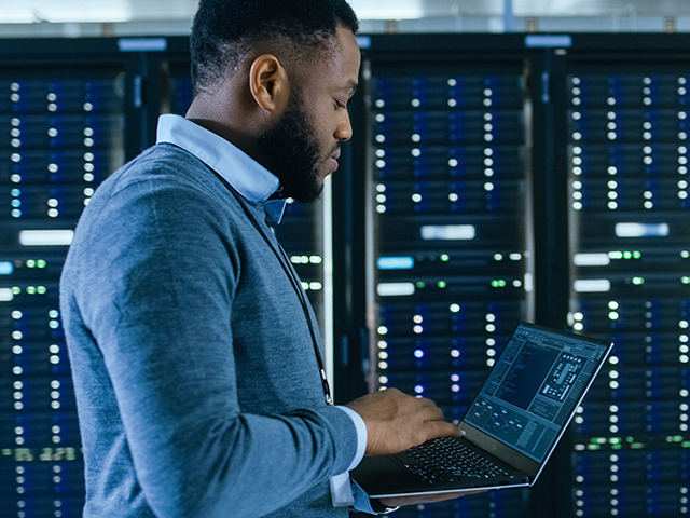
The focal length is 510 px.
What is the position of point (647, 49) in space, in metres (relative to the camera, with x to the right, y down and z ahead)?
(1.08, -0.75, 1.83)

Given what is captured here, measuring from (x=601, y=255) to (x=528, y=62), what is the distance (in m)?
0.76

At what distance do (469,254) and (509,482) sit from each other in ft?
3.83

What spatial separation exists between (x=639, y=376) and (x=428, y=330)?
0.80 meters

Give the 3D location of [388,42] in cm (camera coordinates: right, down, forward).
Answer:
(15, -76, 179)

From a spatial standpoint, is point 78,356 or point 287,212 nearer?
point 78,356

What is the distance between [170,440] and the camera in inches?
19.2

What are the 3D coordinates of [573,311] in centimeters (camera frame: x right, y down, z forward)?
(85, 19, 191)

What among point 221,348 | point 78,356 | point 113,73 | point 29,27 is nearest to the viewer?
point 221,348

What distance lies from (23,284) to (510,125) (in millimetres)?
1852

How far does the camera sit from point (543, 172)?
1.83 m

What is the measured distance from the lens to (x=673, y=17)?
2398mm

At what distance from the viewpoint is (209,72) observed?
2.49ft

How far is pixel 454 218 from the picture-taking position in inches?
74.2

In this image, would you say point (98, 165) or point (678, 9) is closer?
point (98, 165)

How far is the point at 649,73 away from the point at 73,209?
2.17 metres

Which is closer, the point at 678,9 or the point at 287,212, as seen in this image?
the point at 287,212

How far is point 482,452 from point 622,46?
5.24 ft

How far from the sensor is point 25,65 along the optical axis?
1810mm

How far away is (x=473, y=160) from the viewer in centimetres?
190

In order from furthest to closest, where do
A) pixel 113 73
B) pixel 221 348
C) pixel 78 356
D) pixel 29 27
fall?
pixel 29 27 > pixel 113 73 > pixel 78 356 > pixel 221 348

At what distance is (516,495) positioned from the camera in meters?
1.88

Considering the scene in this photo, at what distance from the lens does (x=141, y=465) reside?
0.50 meters
